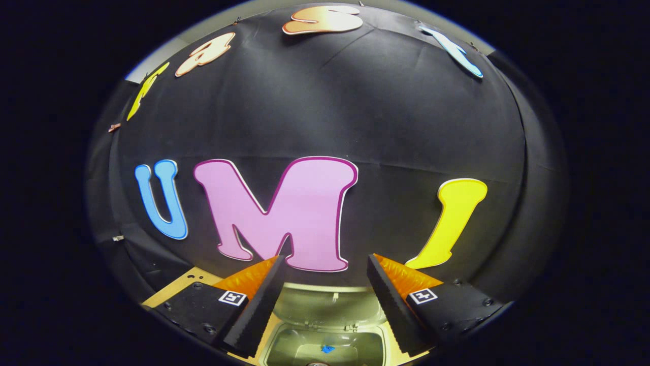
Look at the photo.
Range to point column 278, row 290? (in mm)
About 100 mm.
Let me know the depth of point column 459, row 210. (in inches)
About 10.4 in.
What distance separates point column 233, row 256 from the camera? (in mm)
About 365 mm.
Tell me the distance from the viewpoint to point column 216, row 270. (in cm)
About 44.8 cm.
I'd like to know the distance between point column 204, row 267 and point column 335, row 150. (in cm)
About 71.3 cm.
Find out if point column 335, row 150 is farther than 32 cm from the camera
No.
